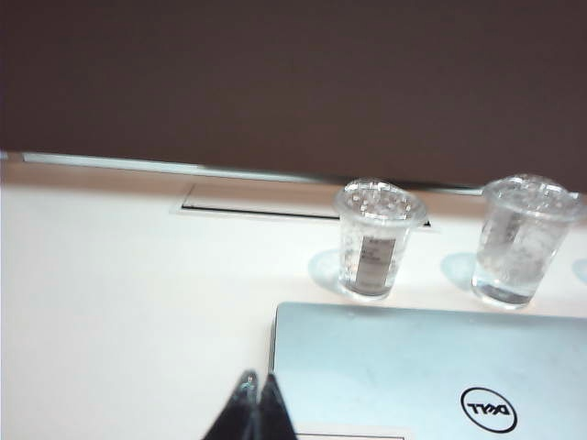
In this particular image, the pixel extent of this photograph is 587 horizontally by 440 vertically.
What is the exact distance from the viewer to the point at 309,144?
708mm

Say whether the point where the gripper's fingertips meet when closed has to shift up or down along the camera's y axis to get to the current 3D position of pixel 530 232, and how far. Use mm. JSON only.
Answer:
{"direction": "up", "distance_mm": 27}

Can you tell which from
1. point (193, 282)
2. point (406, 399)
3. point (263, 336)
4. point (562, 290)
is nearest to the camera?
point (406, 399)

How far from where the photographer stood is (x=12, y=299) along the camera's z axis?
413 millimetres

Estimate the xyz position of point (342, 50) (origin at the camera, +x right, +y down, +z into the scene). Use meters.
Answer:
(0.062, -0.257, 0.629)

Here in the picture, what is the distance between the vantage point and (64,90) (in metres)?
0.667

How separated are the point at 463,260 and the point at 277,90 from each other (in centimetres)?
37.8

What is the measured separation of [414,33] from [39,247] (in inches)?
22.79

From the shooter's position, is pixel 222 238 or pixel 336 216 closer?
pixel 222 238

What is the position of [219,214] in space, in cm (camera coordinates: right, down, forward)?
(-12.0, -1.0, 61.1)

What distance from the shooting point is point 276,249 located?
1.758ft

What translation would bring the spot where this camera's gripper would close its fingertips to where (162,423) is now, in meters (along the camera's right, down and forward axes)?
(-0.092, 0.110, 0.210)

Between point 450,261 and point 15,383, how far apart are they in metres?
0.478

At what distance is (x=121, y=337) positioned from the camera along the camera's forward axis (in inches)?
14.89

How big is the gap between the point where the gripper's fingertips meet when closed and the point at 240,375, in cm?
27.5

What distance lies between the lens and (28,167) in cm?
71.0

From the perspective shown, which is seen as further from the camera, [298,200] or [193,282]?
[298,200]

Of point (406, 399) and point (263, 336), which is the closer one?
point (406, 399)

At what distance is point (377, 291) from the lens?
447 millimetres

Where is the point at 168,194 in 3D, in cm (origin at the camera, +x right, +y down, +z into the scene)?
(-20.9, -4.2, 65.6)

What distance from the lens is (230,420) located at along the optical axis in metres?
0.080

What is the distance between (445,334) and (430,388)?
0.071 m

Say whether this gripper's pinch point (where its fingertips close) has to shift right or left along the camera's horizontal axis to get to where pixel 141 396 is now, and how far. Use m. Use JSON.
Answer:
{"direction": "left", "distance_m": 0.115}

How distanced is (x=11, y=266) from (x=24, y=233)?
76 millimetres

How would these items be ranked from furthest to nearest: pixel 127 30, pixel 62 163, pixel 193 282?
pixel 62 163, pixel 127 30, pixel 193 282

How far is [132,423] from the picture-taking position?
30.3 cm

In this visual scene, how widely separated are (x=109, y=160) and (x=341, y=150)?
404 millimetres
